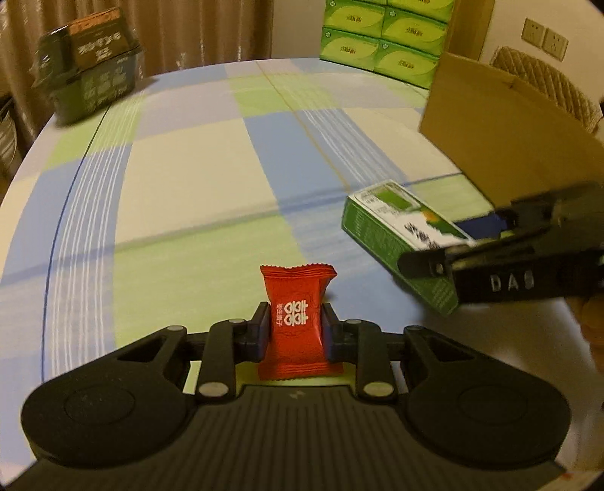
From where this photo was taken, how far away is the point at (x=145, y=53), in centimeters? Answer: Approximately 94.9 cm.
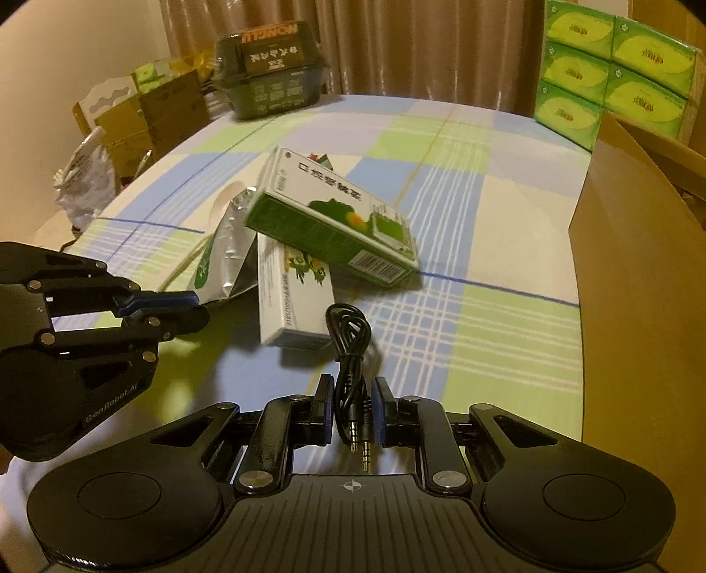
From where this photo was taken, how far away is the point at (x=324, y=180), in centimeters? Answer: Approximately 19.9 cm.
